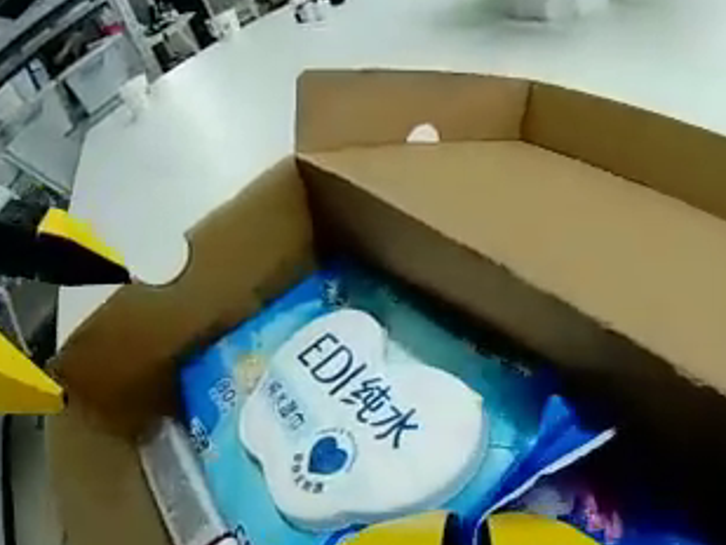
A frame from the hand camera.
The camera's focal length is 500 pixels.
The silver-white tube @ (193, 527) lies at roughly 17.0 centimeters from the camera.
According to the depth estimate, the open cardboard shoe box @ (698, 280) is 11.9 centimeters from the camera.
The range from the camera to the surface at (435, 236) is 14.4 centimeters.
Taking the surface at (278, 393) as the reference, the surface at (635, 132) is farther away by 3.2 centimeters.
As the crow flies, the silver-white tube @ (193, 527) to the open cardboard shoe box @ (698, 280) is 20.0 centimeters.
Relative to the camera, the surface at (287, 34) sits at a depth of 97.8 centimeters.
